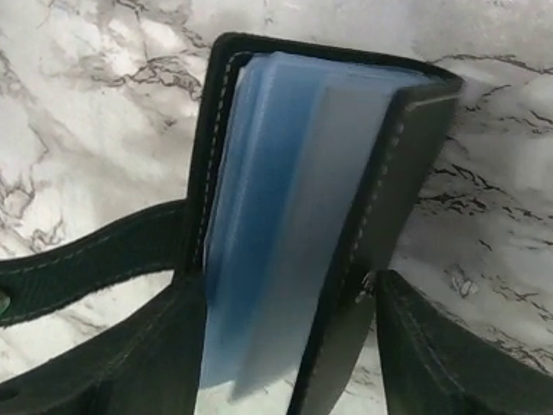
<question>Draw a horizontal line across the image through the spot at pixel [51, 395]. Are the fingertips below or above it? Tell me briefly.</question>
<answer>In the image, the fingertips are above the spot at pixel [51, 395].</answer>
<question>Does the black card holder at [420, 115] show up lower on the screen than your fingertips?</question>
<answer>No.</answer>
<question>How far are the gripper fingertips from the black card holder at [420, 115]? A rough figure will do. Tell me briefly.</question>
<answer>5 cm.</answer>
